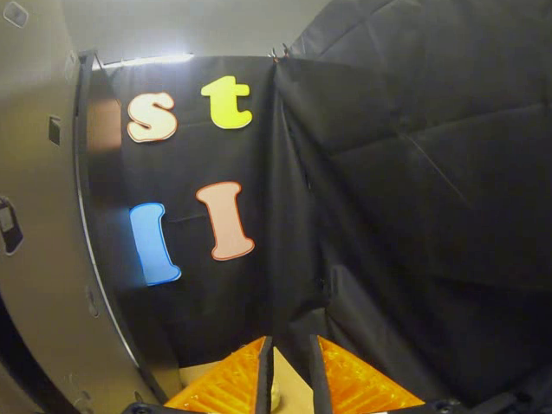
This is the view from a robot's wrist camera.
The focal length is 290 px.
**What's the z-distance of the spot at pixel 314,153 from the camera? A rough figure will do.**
about 38 inches

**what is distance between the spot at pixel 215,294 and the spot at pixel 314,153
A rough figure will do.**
about 27 inches

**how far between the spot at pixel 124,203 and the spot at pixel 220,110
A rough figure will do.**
about 26 inches

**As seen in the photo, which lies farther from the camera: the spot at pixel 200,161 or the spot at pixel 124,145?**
the spot at pixel 200,161

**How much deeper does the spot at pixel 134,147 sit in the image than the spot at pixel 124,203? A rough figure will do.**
about 11 inches

